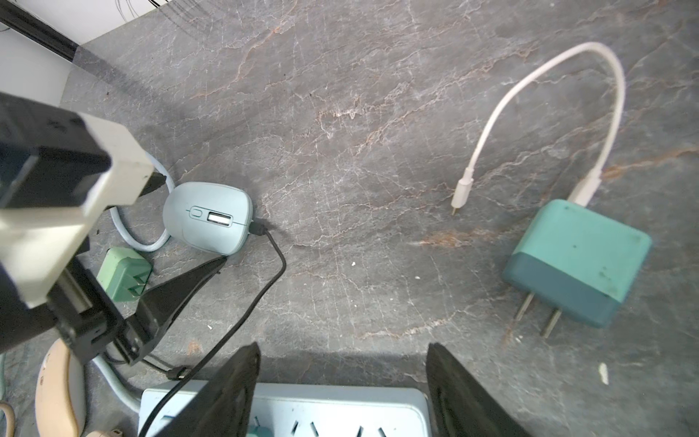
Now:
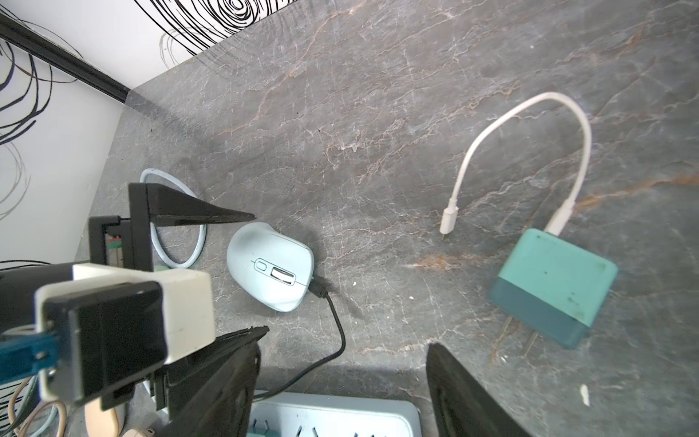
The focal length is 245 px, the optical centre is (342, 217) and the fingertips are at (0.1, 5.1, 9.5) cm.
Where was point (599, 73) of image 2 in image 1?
[625, 35]
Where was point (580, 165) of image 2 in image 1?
[609, 130]
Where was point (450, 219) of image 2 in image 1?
[465, 190]
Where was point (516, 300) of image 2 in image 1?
[541, 276]
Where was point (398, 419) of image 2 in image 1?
[409, 409]
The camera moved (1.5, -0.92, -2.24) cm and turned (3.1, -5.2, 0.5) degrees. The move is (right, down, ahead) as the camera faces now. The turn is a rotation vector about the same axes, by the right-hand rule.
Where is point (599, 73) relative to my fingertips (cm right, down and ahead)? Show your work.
Same point in image 1: (625, 35)
Lens distortion: small
With the camera's turn undone = (625, 35) rotated by (-3.1, 5.2, -0.5) degrees = (668, 32)
Disparity in x = 668 − 599 = 69 px
Pixels from centre = 668 − 342 = 326 px
Depth = (focal length × move right − pixels from centre × move ahead) / disparity = (245 × 1.5 − 326 × (-2.24)) / 69 = (367.5 − (-730.24)) / 69 = 1097.74 / 69 = 15.9 cm
Right of the camera ≈ 16.8 cm
Down from the camera ≈ -8.7 cm
From the fingertips = (right, down, depth) − fingertips = (16.8, -8.7, 15.9) − (0.1, 5.1, 9.5) = (16.7, -13.8, 6.4) cm
Between the fingers? no
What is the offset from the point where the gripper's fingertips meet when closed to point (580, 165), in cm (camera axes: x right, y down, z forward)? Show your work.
Same point in image 1: (609, 130)
Lens distortion: small
With the camera's turn undone = (609, 130) rotated by (-3.1, 5.2, -0.5) degrees = (656, 133)
Disparity in x = 656 − 580 = 76 px
Pixels from centre = 656 − 342 = 314 px
Depth = (focal length × move right − pixels from centre × move ahead) / disparity = (245 × 1.5 − 314 × (-2.24)) / 76 = (367.5 − (-703.36)) / 76 = 1070.86 / 76 = 14.1 cm
Right of the camera ≈ 13.8 cm
Down from the camera ≈ -2.8 cm
From the fingertips = (right, down, depth) − fingertips = (13.8, -2.8, 14.1) − (0.1, 5.1, 9.5) = (13.7, -7.9, 4.6) cm
Between the fingers? no
